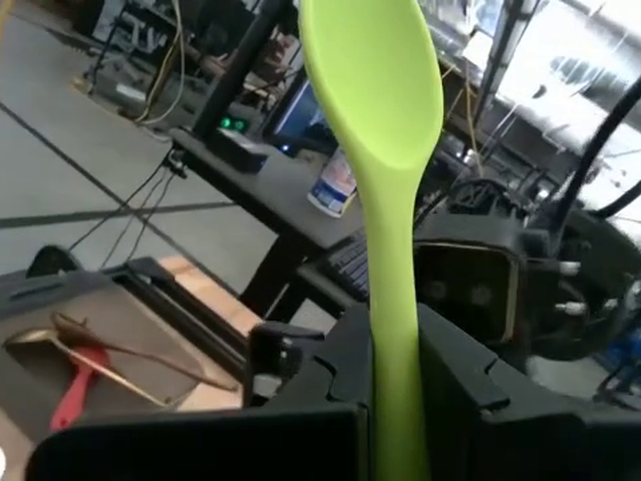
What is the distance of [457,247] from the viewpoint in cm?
17.7

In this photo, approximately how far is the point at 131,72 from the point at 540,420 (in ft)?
17.877

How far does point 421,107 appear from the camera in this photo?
100 mm

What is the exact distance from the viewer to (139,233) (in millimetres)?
2593

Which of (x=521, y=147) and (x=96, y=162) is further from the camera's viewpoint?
(x=521, y=147)

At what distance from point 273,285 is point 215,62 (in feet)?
14.098

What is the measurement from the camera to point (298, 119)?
0.947 meters

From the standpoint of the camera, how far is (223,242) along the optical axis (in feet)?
9.995

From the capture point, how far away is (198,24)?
180.35 inches

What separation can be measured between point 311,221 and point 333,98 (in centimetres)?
92.5

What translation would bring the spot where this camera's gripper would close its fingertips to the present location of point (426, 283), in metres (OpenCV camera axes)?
(0.028, -0.001, 0.075)

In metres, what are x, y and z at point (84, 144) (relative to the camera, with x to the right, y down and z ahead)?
(-1.668, -0.677, 3.176)

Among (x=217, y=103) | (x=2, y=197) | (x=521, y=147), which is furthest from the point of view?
(x=521, y=147)

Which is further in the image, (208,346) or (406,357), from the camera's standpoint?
(208,346)

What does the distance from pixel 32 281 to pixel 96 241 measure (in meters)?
2.034

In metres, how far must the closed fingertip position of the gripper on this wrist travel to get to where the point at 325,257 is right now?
0.871

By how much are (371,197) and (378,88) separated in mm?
25

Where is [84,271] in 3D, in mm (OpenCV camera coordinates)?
(-273, 37, 519)

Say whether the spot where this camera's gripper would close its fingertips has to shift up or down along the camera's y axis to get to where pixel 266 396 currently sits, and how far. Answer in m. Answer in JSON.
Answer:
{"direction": "down", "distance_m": 0.049}

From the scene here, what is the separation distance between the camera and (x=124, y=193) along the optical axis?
2901 millimetres

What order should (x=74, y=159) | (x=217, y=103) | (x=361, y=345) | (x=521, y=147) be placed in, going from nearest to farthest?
(x=361, y=345) < (x=217, y=103) < (x=74, y=159) < (x=521, y=147)

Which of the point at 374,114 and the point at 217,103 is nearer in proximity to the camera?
the point at 374,114

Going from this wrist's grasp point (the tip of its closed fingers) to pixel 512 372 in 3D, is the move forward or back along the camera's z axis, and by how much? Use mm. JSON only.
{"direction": "back", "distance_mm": 41}

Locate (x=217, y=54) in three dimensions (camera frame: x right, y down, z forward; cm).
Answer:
(-108.7, -196.8, 465.5)

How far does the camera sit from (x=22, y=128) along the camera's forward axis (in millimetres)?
2861

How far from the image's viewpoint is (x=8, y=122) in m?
2.840

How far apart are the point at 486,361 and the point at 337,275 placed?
0.898 metres
